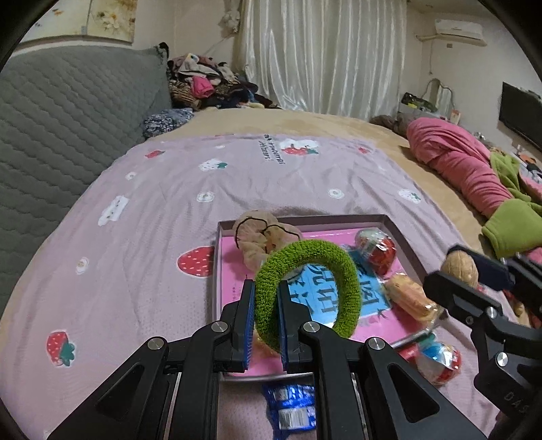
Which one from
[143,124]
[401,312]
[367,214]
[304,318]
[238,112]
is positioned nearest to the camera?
[304,318]

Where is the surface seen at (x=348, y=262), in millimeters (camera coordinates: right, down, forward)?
(51, 19, 126)

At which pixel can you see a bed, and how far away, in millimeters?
(305, 123), 972 millimeters

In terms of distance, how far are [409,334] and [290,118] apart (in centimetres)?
115.1

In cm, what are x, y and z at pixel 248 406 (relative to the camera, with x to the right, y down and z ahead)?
(-1.9, 17.6, 15.6)

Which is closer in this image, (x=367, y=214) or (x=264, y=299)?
(x=264, y=299)

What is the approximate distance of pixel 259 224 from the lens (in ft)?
0.907

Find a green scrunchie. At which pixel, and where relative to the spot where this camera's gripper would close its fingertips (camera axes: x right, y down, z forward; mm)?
(307, 287), offset (52, 39, 136)

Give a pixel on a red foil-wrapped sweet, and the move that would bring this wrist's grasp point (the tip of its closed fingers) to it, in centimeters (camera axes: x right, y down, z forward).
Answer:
[378, 250], offset (15.5, -0.9, 13.5)

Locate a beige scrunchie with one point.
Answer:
(261, 237)

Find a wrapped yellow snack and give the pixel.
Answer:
[410,298]

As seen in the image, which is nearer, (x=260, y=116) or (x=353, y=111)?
(x=260, y=116)

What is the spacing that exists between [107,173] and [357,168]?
72.3cm

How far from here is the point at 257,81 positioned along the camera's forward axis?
183.3 centimetres

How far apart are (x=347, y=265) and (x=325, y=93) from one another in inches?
102.27

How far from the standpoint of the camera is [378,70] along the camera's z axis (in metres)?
1.834

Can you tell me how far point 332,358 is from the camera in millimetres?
60

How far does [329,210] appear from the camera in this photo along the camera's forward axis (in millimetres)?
381

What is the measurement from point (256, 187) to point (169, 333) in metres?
0.320

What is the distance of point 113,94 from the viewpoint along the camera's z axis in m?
0.556

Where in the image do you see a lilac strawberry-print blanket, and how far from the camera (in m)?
(152, 270), 0.264 m

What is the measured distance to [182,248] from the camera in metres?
0.301

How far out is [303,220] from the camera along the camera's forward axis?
0.336 meters
